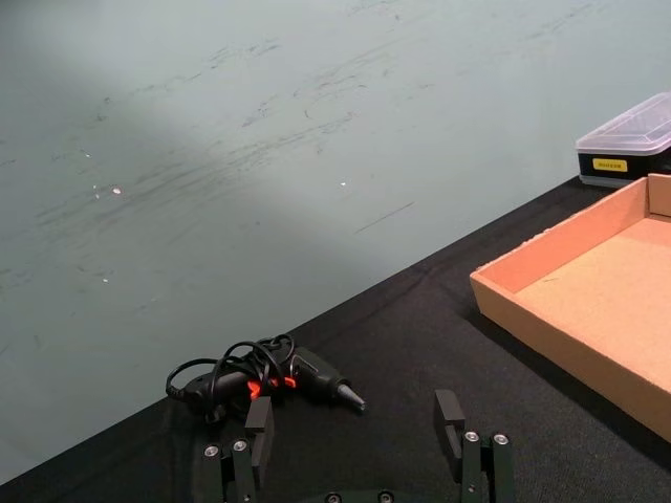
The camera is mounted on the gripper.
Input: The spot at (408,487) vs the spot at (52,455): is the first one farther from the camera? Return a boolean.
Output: False
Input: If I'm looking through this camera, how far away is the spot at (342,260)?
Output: About 74.2 cm.
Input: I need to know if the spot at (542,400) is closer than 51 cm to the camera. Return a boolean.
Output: True
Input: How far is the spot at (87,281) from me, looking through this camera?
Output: About 62.4 cm.
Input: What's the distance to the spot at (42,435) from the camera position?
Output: About 67.9 cm.
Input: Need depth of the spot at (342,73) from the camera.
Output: About 64.4 cm.
